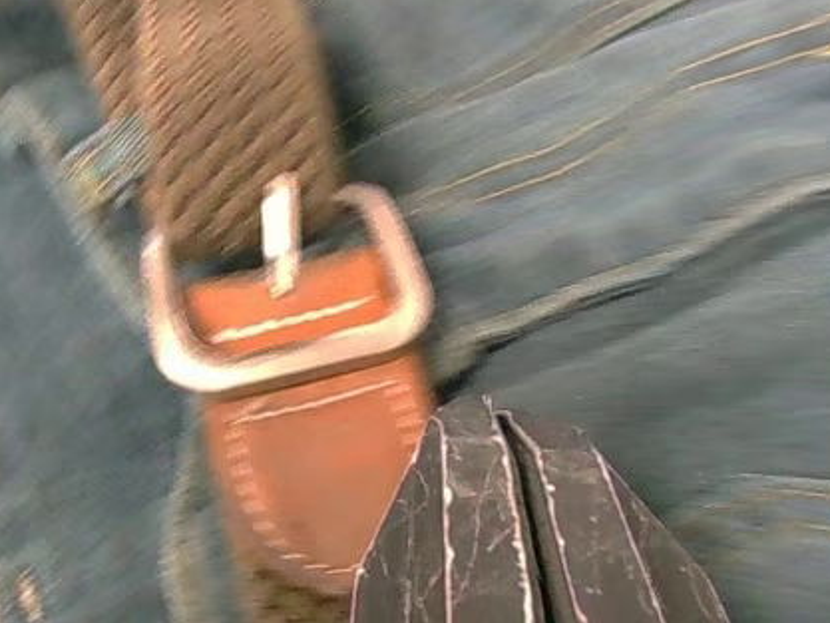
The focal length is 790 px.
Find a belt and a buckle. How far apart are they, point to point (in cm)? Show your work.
Belt: pixel (295, 351), depth ~ 11.8 cm
Buckle: pixel (198, 369), depth ~ 11.6 cm
Gap across the image ~ 1.4 cm
Depth gap = 11.8 - 11.6 = 0.2 cm
Straight-line distance = sqrt(gap across the image**2 + depth gap**2) = sqrt(1.4**2 + 0.2**2) = 1.4 cm
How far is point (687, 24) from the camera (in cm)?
17.4
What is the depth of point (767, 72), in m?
0.158
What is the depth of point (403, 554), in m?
0.068
